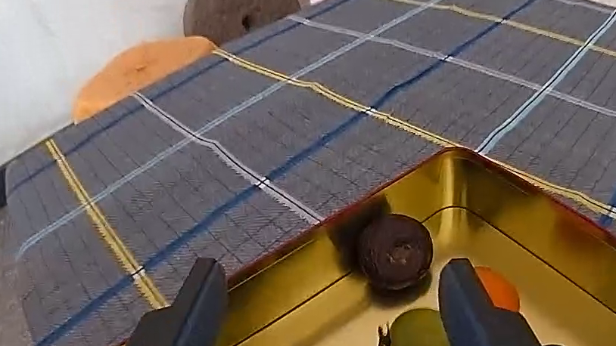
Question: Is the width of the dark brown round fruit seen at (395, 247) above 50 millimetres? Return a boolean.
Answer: false

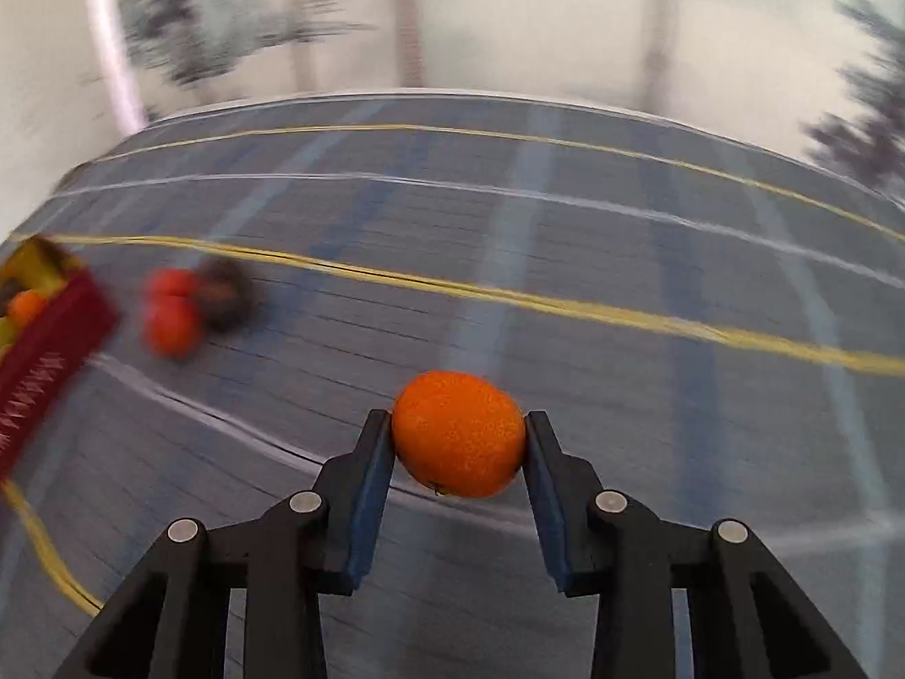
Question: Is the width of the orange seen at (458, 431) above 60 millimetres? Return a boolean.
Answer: false

